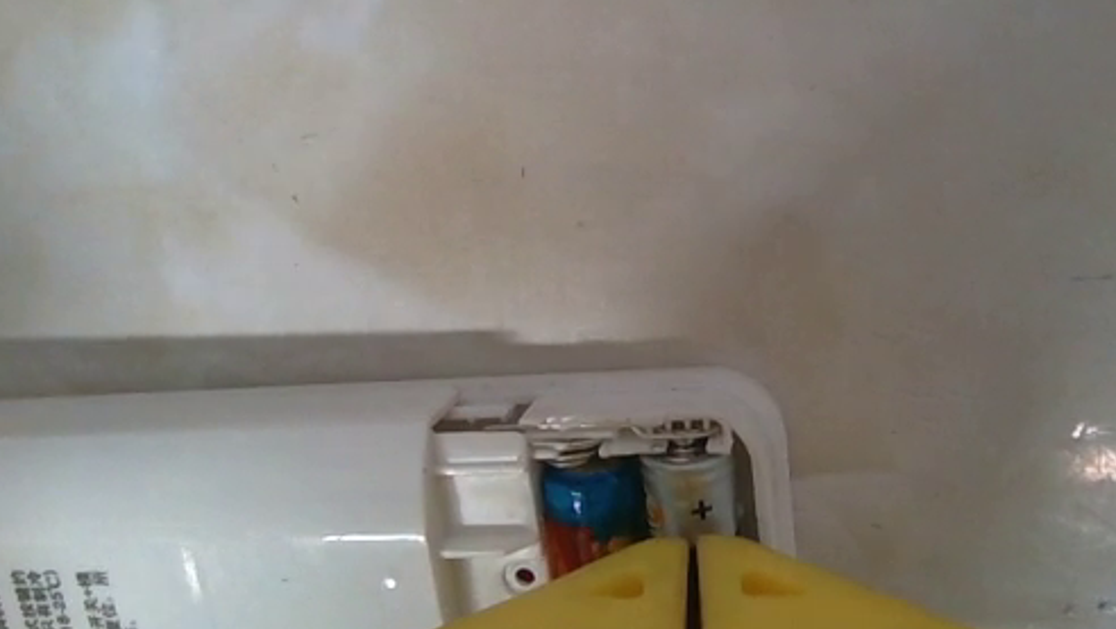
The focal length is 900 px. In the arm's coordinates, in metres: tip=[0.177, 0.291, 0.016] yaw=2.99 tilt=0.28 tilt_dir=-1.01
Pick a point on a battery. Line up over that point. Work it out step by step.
Battery: at (686, 480)
Where the gripper would land: (713, 526)
Gap right in the picture ≈ -0.002 m
Gap up in the picture ≈ 0.011 m
Picture right, in the arm's axes = (cos(yaw), sin(yaw)) = (cos(2.99), sin(2.99)) = (-0.989, 0.151)
Picture up, in the arm's axes = (-sin(yaw), cos(yaw)) = (-0.151, -0.989)
Move = gap right · picture right + gap up · picture up = -0.002 · (-0.989, 0.151) + 0.011 · (-0.151, -0.989) = (0.000, -0.011) m
New position = tip + move = (0.177, 0.291) + (0.000, -0.011) = (0.177, 0.280) m
Length of the move = √(0.000² + (-0.011)²) = 0.011 m
Lined up before the move (within 0.02 m)? 0.011 < 0.02, so yes
